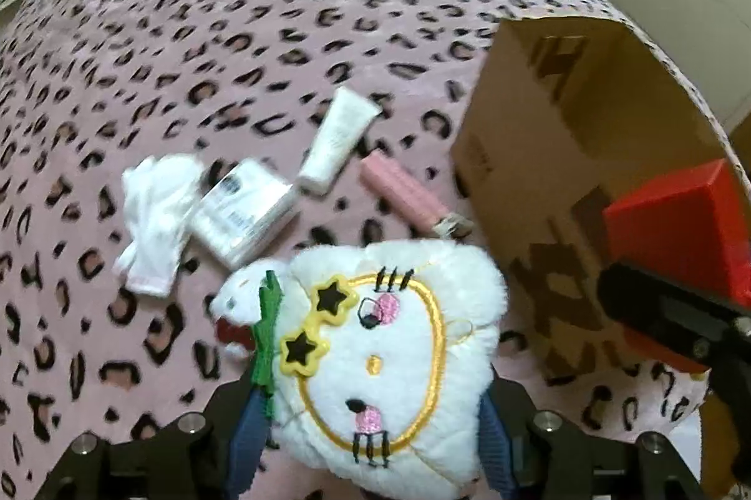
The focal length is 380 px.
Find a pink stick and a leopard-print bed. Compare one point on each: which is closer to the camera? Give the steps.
Pink stick: at (411, 196), depth ≈ 31.4 cm
Leopard-print bed: at (162, 50), depth ≈ 40.1 cm
Compare the depths: 31.4 < 40.1
Answer: pink stick
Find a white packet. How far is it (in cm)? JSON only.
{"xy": [249, 212], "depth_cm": 28.3}
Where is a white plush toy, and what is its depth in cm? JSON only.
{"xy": [387, 361], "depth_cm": 8.9}
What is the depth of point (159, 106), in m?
0.358
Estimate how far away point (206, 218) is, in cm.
27.9
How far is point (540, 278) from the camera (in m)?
0.262
